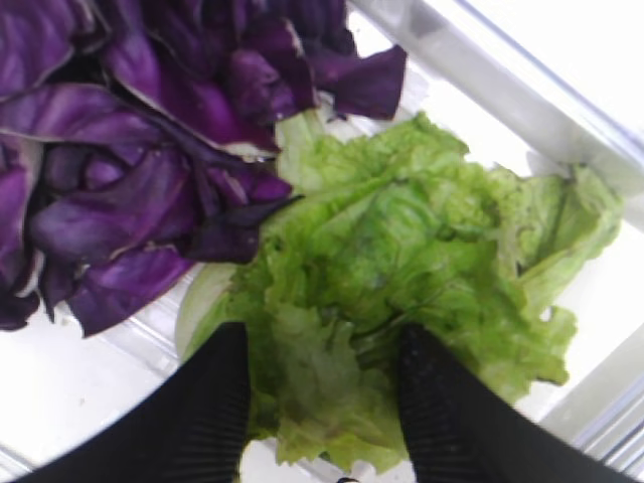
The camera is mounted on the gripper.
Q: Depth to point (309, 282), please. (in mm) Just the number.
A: 113
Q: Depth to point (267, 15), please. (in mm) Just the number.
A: 107
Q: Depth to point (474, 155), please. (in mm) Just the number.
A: 128
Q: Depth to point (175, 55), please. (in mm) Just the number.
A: 108
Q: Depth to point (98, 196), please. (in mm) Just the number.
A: 125
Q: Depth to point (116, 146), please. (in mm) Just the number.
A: 128
